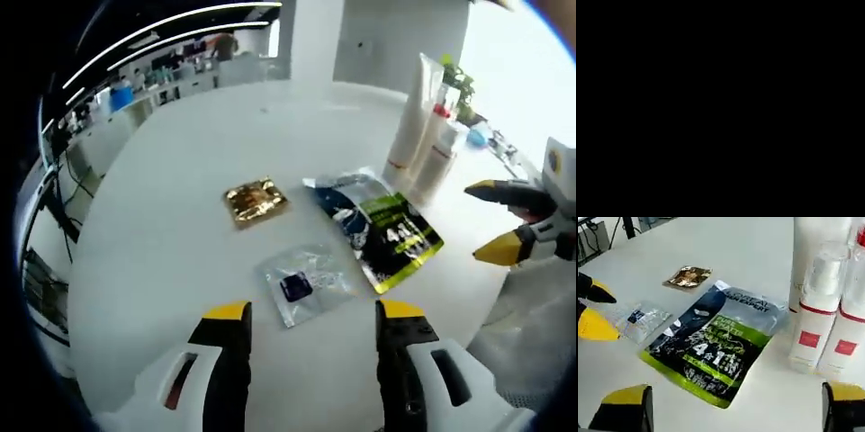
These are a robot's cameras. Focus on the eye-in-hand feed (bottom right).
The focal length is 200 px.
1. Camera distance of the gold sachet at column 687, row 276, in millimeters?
~329 mm.
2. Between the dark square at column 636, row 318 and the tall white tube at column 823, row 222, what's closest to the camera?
The tall white tube.
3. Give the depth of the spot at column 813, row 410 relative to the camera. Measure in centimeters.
~15.2 cm.
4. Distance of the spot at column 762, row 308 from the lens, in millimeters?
~248 mm.
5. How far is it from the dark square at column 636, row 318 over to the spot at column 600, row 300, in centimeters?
~5.7 cm.
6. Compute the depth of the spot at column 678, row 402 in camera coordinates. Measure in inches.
~6.9 in.
